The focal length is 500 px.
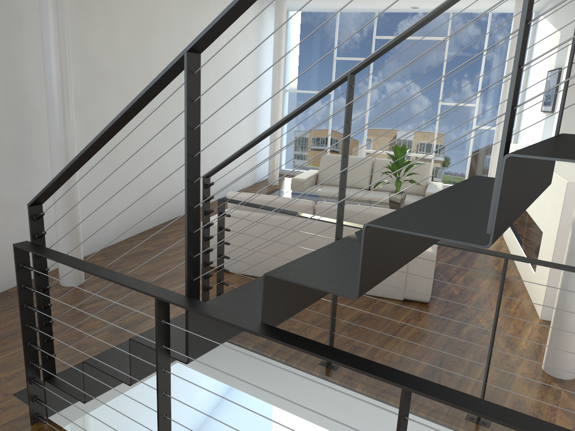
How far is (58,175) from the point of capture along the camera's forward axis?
156 cm

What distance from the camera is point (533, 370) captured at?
2.43 meters

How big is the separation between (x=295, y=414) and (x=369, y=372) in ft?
5.13

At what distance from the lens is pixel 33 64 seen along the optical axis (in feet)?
9.92

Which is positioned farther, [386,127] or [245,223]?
[386,127]

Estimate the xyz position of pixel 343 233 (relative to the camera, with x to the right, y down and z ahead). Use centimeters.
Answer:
(36, 3, 319)

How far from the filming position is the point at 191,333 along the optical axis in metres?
1.38

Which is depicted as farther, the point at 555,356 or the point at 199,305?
the point at 555,356

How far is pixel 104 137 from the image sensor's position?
1.43m

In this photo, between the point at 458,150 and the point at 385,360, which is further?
the point at 458,150

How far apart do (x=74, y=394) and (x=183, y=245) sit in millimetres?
2341

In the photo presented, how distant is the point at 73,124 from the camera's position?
2.94m

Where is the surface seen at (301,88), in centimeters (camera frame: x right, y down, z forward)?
(21, -213, 755)

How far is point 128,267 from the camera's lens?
3509 millimetres

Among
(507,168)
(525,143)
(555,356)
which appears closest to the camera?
(507,168)

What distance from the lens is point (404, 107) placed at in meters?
7.18

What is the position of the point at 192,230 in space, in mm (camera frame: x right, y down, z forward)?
(-251, 5, 1310)

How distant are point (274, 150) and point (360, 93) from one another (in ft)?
5.38

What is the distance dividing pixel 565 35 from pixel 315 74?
354 centimetres

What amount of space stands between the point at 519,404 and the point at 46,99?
9.54ft

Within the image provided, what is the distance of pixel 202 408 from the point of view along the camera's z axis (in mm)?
6022

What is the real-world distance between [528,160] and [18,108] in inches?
114

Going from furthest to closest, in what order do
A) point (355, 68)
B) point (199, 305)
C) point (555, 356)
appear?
point (555, 356) → point (355, 68) → point (199, 305)
